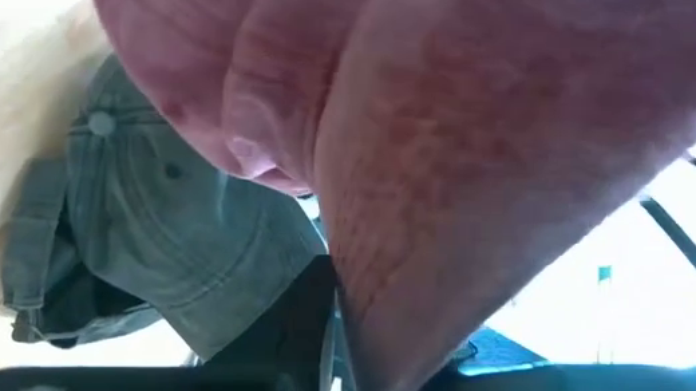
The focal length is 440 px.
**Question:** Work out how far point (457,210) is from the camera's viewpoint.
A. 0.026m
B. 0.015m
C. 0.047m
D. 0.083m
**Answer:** D

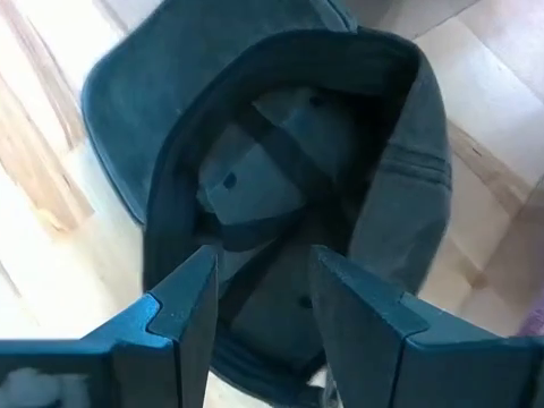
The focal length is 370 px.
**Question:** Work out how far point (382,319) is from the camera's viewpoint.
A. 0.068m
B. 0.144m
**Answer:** A

